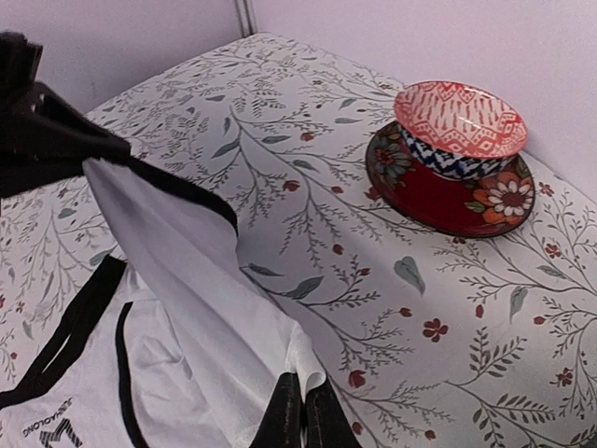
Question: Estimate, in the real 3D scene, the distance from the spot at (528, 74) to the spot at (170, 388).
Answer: about 411mm

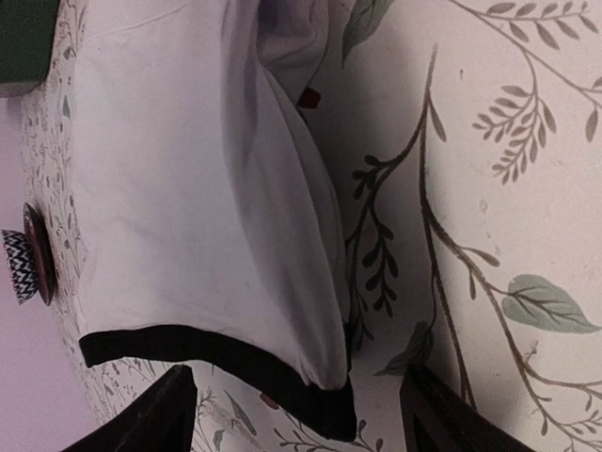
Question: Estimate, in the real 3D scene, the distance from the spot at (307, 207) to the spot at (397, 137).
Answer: about 32mm

